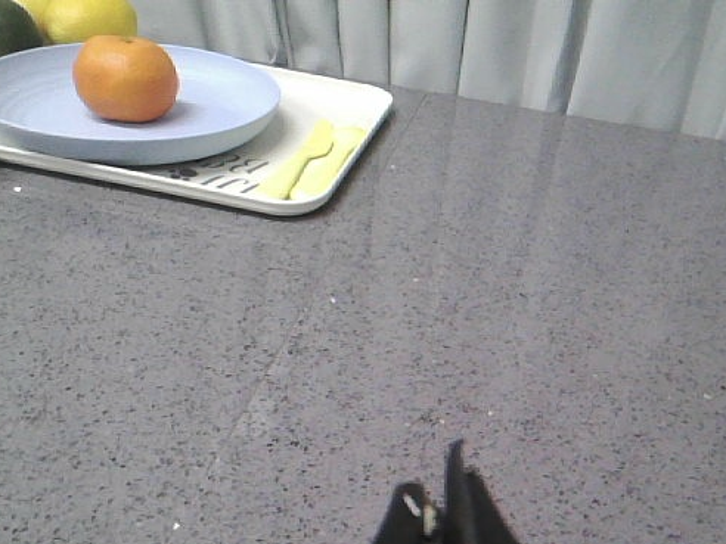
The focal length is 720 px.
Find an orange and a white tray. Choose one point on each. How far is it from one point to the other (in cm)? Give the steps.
Orange: at (126, 77), depth ≈ 53.0 cm
White tray: at (227, 177), depth ≈ 52.5 cm
Difference across the image ≈ 10.4 cm
Depth difference = 53.0 - 52.5 = 0.5 cm
Distance = √(difference across the image² + depth difference²) = √(10.4² + 0.5²) = 10.4 cm
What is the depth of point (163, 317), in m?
0.387
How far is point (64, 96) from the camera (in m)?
0.609
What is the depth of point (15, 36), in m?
0.609
